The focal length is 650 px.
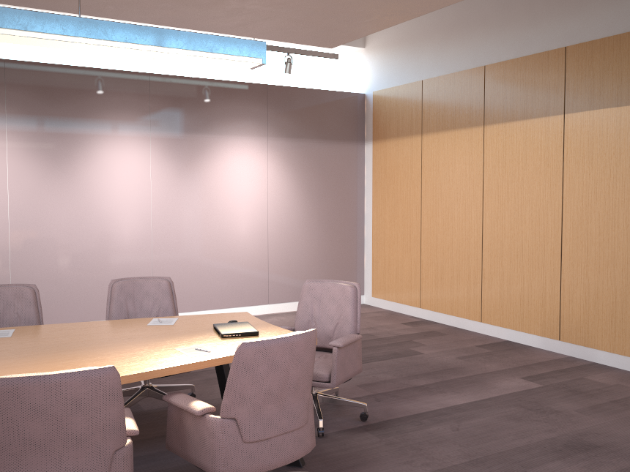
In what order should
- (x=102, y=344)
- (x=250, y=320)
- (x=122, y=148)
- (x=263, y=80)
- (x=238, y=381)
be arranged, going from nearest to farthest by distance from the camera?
(x=238, y=381), (x=102, y=344), (x=250, y=320), (x=122, y=148), (x=263, y=80)

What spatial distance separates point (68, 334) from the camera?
394cm

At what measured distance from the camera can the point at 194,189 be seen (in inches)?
319

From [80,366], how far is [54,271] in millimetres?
4489

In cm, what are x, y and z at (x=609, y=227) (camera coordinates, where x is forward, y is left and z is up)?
(597, -272, 7)

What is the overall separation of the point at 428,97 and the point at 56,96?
4.38 m

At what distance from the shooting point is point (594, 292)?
6135 mm

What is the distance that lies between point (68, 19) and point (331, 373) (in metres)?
2.63

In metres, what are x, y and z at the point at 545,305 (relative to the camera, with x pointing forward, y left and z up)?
(6.64, -2.36, -0.71)

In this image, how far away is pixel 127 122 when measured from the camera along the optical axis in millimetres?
7632

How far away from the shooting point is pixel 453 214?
7.78 m

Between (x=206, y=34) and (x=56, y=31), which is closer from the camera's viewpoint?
(x=56, y=31)

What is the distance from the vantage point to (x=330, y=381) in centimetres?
428

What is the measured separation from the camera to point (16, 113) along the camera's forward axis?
277 inches

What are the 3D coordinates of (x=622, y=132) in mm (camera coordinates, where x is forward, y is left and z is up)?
(5827, -2771, 938)

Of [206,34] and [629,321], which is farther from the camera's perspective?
[629,321]

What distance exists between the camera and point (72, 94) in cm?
731

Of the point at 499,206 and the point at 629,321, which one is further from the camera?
the point at 499,206

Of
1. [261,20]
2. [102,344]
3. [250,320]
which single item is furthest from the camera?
[261,20]

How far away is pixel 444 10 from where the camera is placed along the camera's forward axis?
780 centimetres

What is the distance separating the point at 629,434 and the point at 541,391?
0.97 m

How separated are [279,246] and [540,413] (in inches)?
184

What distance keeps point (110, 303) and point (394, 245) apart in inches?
185
